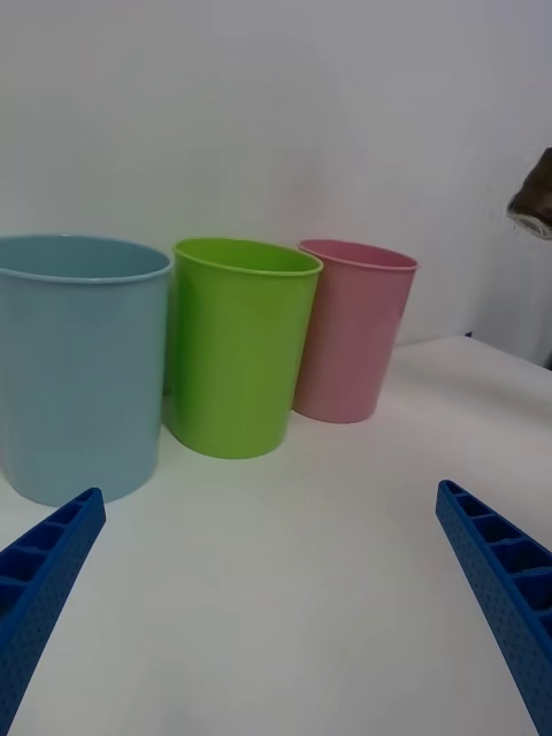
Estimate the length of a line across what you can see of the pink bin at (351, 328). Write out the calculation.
Actual size ≈ 26.4 cm
Edge pixels: (352, 423), (358, 244)
Size in the image = √((358 − 352)² + (423 − 244)²) = 179 px
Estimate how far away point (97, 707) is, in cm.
26.8
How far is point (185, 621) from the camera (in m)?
0.326
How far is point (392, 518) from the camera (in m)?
0.455
